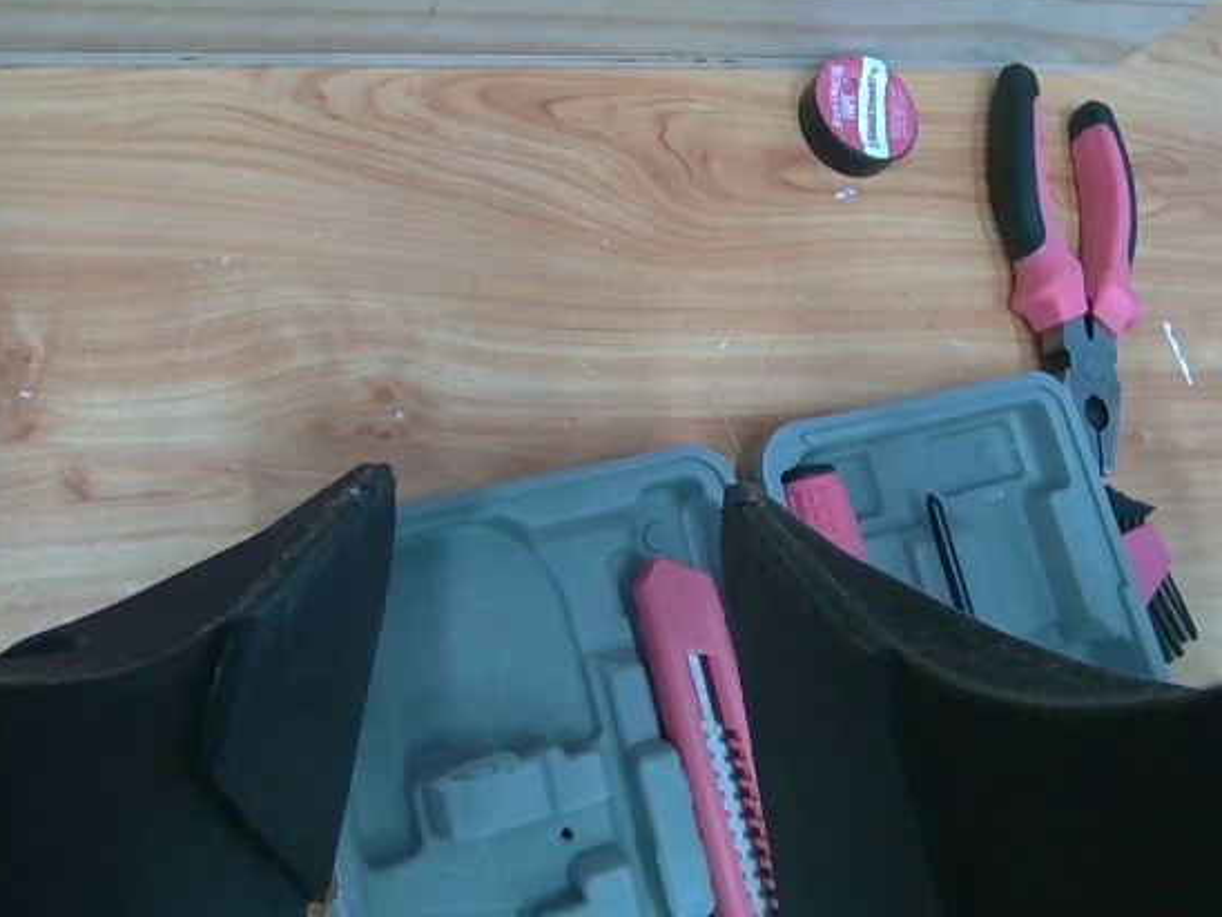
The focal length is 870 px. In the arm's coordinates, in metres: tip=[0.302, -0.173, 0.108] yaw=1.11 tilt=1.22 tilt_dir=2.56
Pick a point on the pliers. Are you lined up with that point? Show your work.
Pliers: pixel (1078, 304)
Where the gripper would land if it went straight down: (459, 560)
Offset right in the picture ≈ 0.211 m
Offset up in the picture ≈ 0.099 m
Picture right, in the arm's axes = (cos(yaw), sin(yaw)) = (cos(1.11), sin(1.11)) = (0.445, 0.896)
Picture up, in the arm's axes = (-sin(yaw), cos(yaw)) = (-0.896, 0.445)
Move = offset right * picture right + offset up * picture up = 0.211 * (0.445, 0.896) + 0.099 * (-0.896, 0.445) = (0.005, 0.233) m
New position = tip + move = (0.302, -0.173) + (0.005, 0.233) = (0.307, 0.060) m
Length of the move = sqrt(0.005^2 + 0.233^2) = 0.233 m
Lined up (within 0.02 m)? 0.233 >= 0.02, so no
